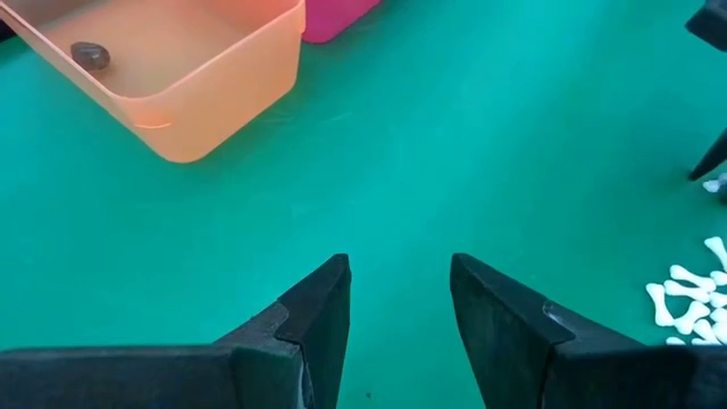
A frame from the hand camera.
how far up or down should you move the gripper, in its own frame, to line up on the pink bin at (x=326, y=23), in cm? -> up 9.3 centimetres
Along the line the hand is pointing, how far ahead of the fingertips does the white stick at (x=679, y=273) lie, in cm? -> 10.5 centimetres
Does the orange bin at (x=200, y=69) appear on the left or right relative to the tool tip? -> left
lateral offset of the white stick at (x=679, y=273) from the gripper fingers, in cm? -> right 18.6 centimetres
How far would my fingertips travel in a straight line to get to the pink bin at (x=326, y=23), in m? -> 0.242 metres
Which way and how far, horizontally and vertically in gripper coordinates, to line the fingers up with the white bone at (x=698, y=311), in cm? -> right 18.6 centimetres and down 7.6 centimetres
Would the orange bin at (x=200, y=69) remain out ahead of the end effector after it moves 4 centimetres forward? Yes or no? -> yes
